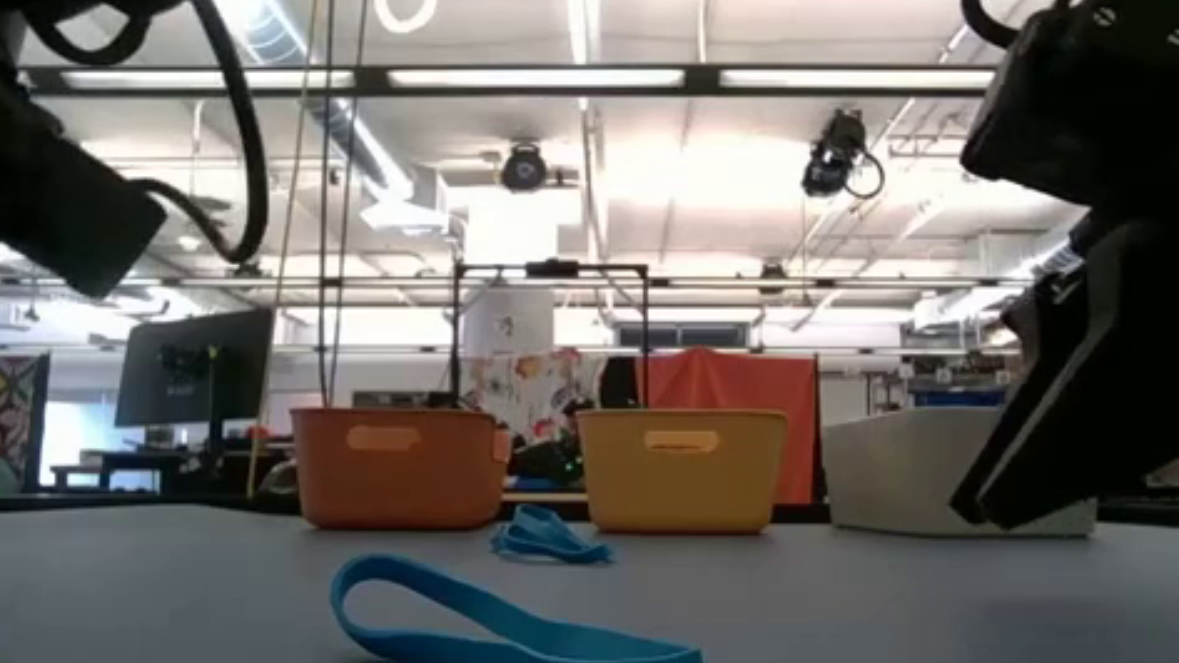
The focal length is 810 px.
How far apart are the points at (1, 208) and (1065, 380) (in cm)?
36.1
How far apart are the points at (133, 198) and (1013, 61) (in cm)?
30.9
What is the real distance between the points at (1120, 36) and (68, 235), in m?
0.35
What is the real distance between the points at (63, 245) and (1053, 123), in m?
0.34
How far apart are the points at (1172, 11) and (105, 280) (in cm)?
36.9
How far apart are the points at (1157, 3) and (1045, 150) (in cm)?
4.7
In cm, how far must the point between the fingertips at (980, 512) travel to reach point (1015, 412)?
3.9
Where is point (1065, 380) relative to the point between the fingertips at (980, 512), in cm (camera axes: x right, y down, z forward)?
1.2, -3.7, -2.2
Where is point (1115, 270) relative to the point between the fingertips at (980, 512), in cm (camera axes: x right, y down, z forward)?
1.7, -6.4, -3.4
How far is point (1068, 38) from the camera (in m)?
0.20
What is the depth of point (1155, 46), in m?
0.20
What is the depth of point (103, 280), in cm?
33.7
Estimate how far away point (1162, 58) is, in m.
0.20
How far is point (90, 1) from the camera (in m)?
0.29
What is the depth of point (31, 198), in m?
0.29
